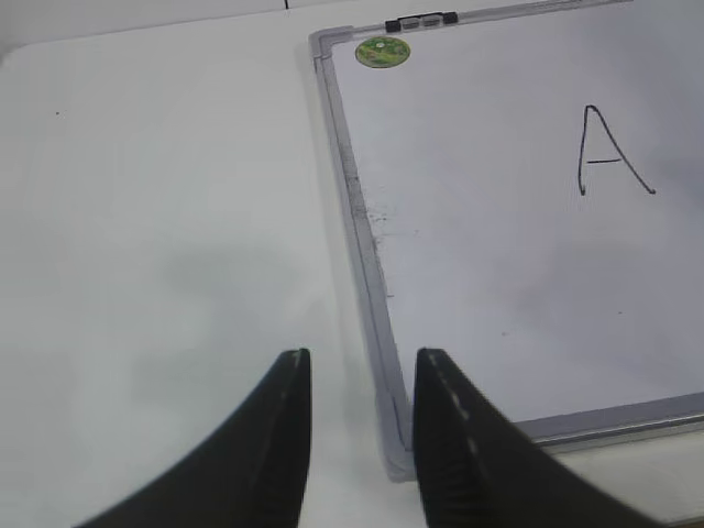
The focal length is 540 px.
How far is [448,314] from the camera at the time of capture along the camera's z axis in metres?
0.350

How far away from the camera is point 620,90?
18.87 inches

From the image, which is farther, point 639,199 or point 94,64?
point 94,64

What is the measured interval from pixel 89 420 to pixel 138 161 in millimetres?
233

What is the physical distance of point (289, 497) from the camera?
0.303 ft

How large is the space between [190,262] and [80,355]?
9.4 centimetres

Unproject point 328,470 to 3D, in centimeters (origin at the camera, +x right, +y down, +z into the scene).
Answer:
(-1.3, 12.3, 29.9)

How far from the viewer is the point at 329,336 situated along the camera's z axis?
35.2 cm

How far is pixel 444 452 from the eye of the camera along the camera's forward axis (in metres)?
0.089

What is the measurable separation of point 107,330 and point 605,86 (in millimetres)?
453

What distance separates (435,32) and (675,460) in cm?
43.5

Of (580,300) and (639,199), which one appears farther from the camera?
(639,199)

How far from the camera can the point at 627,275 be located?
1.181ft

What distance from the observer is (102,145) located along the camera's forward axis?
0.490 meters

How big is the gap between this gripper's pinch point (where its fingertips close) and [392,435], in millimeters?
197

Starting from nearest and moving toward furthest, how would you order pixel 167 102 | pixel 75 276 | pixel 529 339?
pixel 529 339, pixel 75 276, pixel 167 102

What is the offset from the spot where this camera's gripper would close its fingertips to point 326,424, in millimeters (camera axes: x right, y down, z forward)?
(-18, 68, 196)

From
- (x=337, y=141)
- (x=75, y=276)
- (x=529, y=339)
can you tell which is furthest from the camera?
(x=337, y=141)

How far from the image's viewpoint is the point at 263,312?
0.367m

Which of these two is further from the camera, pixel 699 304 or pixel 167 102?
pixel 167 102

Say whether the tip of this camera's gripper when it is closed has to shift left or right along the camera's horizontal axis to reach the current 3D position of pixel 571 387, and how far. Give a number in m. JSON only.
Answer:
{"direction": "right", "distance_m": 0.124}

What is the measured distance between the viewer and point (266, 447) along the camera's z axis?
0.078m

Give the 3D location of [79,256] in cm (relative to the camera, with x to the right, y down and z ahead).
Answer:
(-20.5, 0.8, 41.0)

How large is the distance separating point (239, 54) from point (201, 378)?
1.204 feet

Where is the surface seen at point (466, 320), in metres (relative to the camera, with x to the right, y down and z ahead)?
(0.073, 0.048, 0.346)

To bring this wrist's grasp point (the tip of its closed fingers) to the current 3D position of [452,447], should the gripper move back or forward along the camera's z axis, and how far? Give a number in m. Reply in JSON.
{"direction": "back", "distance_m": 0.036}

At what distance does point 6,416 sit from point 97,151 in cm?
24.3
